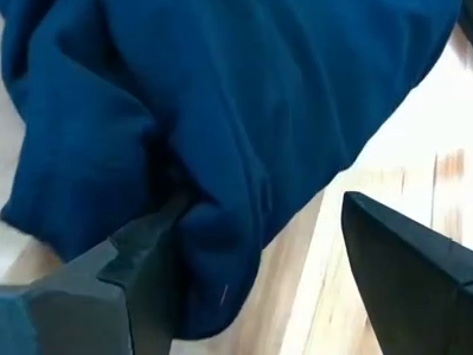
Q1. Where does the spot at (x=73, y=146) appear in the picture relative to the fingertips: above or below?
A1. above

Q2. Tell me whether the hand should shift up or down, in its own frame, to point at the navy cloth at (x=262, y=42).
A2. up

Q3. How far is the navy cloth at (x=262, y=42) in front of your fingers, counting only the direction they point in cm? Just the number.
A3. 3.0

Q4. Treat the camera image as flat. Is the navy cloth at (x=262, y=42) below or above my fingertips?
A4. above

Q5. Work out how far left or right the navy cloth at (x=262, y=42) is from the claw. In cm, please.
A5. 0.2 to the left

